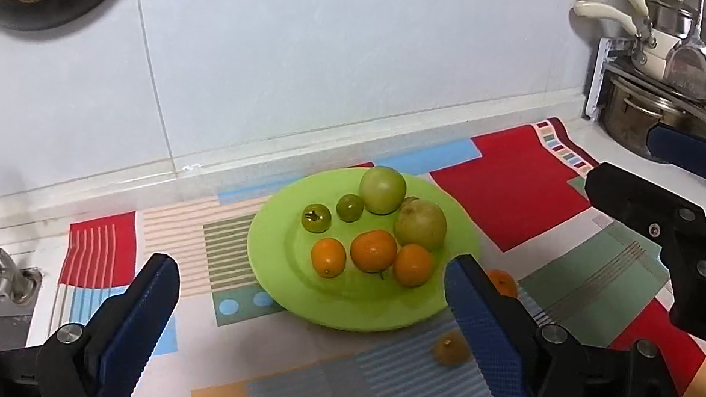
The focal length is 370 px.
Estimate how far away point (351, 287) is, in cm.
30.3
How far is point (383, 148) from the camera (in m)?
0.459
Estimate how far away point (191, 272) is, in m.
0.329
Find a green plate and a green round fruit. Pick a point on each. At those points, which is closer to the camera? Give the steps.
Green plate: at (351, 301), depth ≈ 28.6 cm
Green round fruit: at (381, 187), depth ≈ 36.7 cm
Comparison: 28.6 < 36.7
Closer to the camera: green plate
